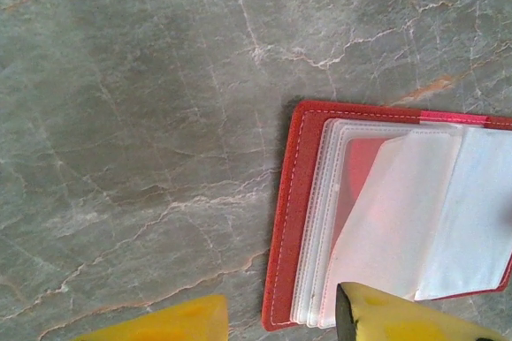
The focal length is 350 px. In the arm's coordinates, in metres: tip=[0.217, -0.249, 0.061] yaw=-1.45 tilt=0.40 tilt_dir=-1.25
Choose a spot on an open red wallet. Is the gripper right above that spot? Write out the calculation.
Open red wallet: at (290, 225)
Where the gripper would land: (232, 217)
Error right in the image ≈ 0.022 m
Error up in the image ≈ -0.006 m
Image right, in the arm's axes = (cos(yaw), sin(yaw)) = (cos(-1.45), sin(-1.45)) = (0.121, -0.993)
Image up, in the arm's axes = (-sin(yaw), cos(yaw)) = (0.993, 0.121)
Move = error right × image right + error up × image up = 0.022 × (0.121, -0.993) + (-0.006) × (0.993, 0.121) = (-0.003, -0.023) m
New position = tip + move = (0.217, -0.249) + (-0.003, -0.023) = (0.214, -0.272) m
Distance to move = √((-0.003)² + (-0.023)²) = 0.023 m
Lined up (within 0.02 m)? 0.023 ≥ 0.02, so no
